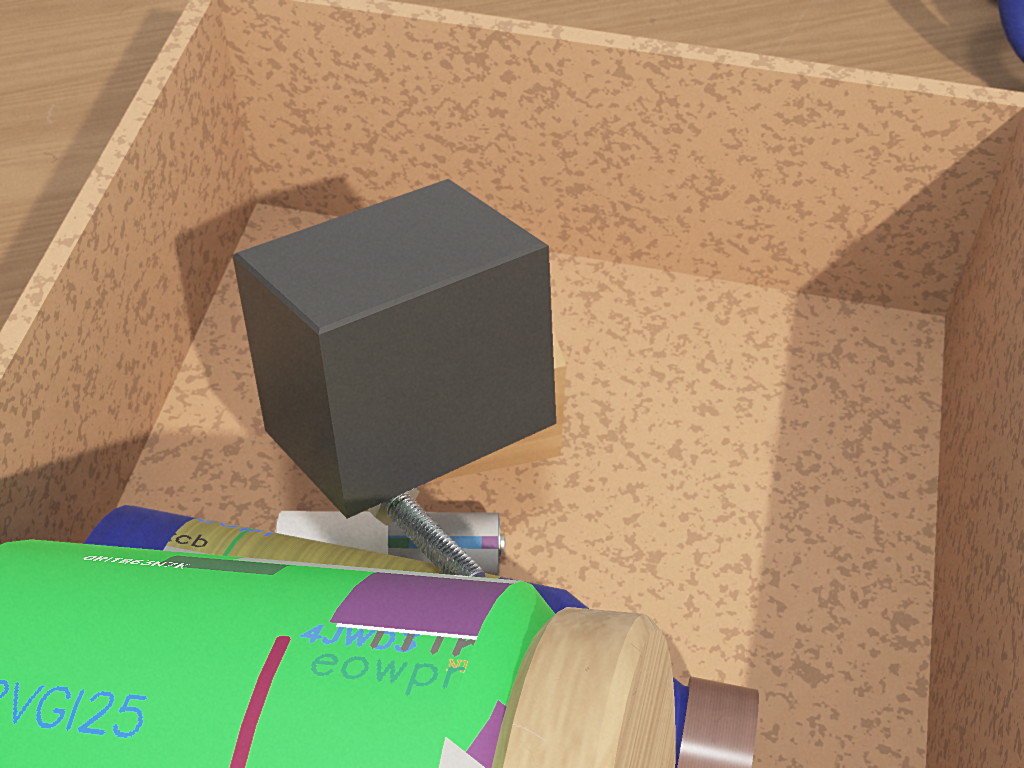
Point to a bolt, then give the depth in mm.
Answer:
[426, 534], 274 mm

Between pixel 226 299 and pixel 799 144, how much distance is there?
6.02 inches

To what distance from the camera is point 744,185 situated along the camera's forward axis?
0.360 metres

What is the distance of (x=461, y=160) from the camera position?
1.227 ft

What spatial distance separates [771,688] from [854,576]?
3.6 centimetres

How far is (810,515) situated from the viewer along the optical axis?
0.342m

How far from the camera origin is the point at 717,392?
14.34 inches

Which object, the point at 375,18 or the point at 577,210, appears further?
the point at 577,210

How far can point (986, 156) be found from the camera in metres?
0.337

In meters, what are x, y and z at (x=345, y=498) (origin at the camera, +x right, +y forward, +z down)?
(-0.031, 0.266, 0.021)

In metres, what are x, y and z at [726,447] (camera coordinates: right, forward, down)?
(0.053, 0.354, 0.016)

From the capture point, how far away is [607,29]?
0.460 meters

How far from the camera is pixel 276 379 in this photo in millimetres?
273

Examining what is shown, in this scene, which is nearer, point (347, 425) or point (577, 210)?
point (347, 425)

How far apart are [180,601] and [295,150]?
0.681 feet

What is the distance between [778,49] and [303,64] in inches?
6.60

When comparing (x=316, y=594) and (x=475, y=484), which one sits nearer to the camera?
(x=316, y=594)

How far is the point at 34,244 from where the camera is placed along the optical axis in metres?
0.400
